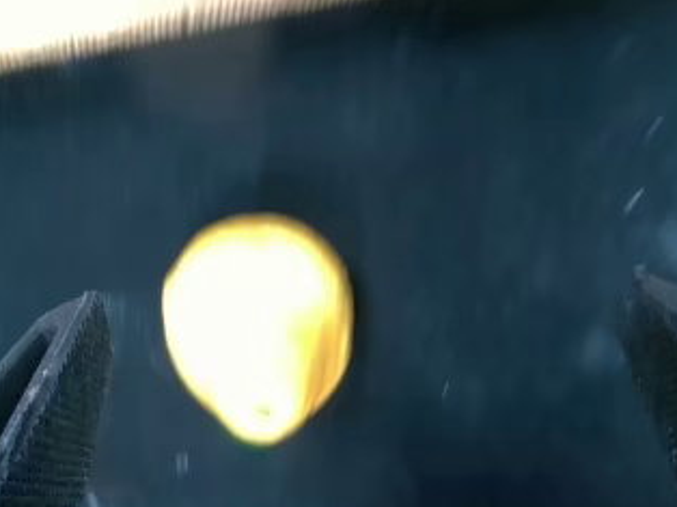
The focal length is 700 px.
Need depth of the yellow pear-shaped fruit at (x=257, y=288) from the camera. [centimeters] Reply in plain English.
From the lens, the yellow pear-shaped fruit at (x=257, y=288) is about 22.0 centimeters away.
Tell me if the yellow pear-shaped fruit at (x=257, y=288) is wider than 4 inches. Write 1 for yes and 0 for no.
0
